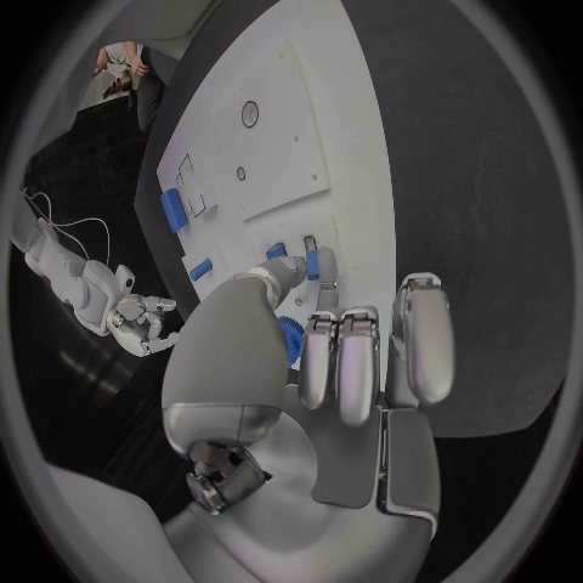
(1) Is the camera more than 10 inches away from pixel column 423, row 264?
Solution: No
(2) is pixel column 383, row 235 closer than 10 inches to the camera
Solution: Yes
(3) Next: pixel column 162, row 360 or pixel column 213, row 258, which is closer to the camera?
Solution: Pixel column 213, row 258
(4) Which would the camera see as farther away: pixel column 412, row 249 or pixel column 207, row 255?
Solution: Pixel column 207, row 255
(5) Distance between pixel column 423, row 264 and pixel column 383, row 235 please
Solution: 1.7 inches
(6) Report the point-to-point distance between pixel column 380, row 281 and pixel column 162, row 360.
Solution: 54.8 inches
